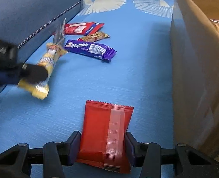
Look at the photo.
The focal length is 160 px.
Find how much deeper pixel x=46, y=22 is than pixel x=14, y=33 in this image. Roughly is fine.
~10 cm

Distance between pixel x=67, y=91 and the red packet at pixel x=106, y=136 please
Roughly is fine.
~13 cm

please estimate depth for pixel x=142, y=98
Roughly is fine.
~22 cm

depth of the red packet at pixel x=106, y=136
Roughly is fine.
~13 cm

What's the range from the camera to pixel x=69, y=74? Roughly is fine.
~27 cm

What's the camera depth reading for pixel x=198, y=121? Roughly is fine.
~10 cm

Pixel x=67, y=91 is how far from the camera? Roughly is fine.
~24 cm

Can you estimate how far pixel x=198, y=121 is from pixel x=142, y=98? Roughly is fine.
~12 cm

